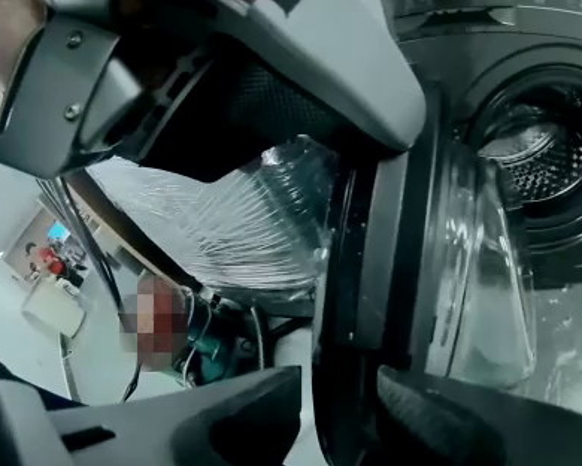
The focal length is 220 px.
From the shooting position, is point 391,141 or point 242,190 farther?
point 242,190

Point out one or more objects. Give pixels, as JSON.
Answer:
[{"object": "dark grey washing machine", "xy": [564, 76]}]

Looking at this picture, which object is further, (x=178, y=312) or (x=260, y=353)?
(x=178, y=312)

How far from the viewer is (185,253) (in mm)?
717

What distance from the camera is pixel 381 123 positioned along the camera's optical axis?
91mm

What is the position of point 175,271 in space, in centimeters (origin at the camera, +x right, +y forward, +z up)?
(-69.9, 131.1, -21.3)

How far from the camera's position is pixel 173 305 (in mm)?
689

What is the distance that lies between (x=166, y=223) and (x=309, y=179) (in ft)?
1.390

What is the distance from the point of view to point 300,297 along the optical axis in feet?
2.284

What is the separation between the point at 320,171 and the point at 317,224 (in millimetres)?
129

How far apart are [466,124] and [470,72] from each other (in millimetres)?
96

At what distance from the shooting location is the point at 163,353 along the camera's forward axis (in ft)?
1.988

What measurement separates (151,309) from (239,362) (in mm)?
371

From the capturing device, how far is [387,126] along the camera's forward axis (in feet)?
0.303

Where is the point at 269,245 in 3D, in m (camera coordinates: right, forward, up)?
(-0.054, 0.563, -0.031)

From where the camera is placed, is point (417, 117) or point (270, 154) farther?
point (270, 154)

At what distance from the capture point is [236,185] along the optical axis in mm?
471

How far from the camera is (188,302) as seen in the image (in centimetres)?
73.5
